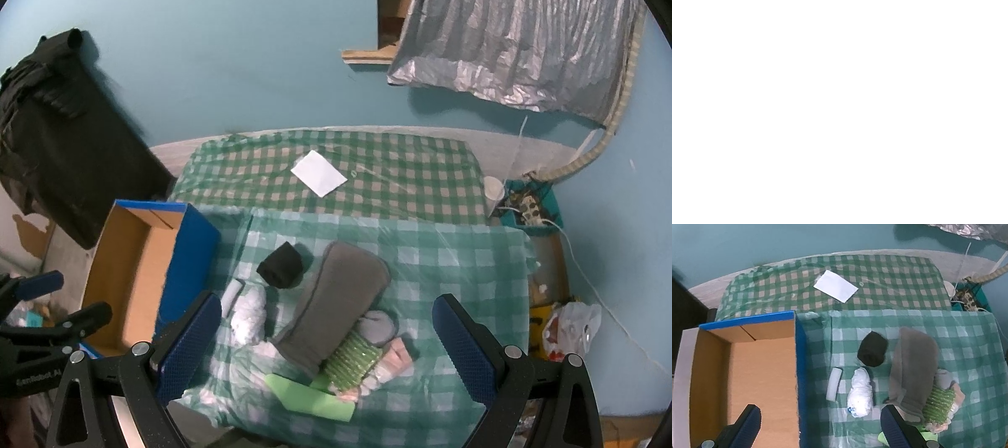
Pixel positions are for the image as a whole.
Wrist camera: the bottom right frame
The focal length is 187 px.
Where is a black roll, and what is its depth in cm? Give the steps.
Location: (872, 348)
Edges: (867, 366), (878, 333)
Apparent size = √((878 - 867)² + (366 - 333)²) = 35 px
Actual size ≈ 7.2 cm
Depth = focal length · actual size / apparent size = 187 · 7.2 / 35 = 38.5 cm
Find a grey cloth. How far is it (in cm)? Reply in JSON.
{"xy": [914, 374], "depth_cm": 34.0}
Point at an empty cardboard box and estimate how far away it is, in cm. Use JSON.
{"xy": [760, 382], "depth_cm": 40.7}
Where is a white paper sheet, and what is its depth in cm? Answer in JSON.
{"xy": [836, 285], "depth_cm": 83.4}
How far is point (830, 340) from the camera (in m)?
0.414
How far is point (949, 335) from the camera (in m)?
0.392
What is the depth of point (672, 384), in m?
1.209
